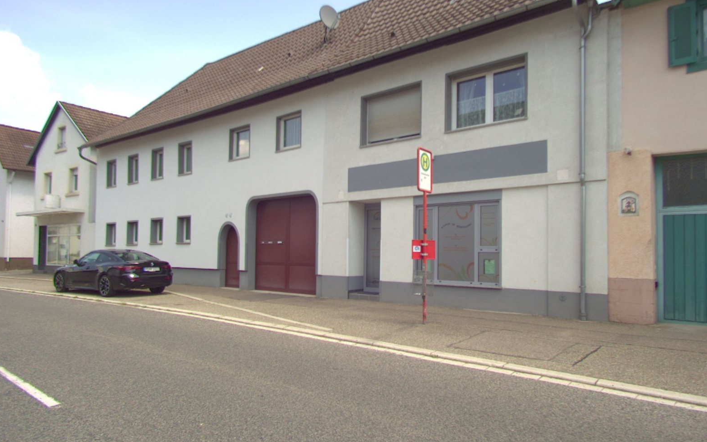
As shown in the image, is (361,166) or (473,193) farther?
(361,166)

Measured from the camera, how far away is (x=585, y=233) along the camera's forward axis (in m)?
8.50

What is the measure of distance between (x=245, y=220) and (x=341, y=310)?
613 cm

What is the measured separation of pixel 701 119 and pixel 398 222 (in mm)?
6104

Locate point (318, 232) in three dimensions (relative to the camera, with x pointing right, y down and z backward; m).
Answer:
(-0.98, 0.31, -12.77)

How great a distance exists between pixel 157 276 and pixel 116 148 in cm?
958

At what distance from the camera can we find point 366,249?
12572 mm

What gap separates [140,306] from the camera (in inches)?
441

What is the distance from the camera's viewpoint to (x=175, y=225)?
17.3 metres

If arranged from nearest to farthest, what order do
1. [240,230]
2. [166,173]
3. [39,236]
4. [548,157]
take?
[548,157]
[240,230]
[166,173]
[39,236]

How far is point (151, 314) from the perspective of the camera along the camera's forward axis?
9.95 meters

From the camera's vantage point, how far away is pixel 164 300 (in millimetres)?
12374

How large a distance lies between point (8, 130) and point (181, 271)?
77.6ft

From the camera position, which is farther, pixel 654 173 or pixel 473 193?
pixel 473 193

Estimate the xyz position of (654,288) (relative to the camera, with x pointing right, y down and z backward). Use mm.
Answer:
(5243, 1145, -7860)

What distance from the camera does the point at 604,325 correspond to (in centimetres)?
789

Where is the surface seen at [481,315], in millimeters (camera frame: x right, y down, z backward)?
(2597, 1860, -9075)

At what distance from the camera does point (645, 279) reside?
25.9 ft

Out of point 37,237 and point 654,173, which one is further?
point 37,237

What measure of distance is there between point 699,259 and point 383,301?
6.40m

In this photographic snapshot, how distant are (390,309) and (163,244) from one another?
11269 mm

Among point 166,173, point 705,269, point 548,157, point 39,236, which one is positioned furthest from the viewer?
point 39,236

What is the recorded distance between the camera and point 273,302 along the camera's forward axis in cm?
1174
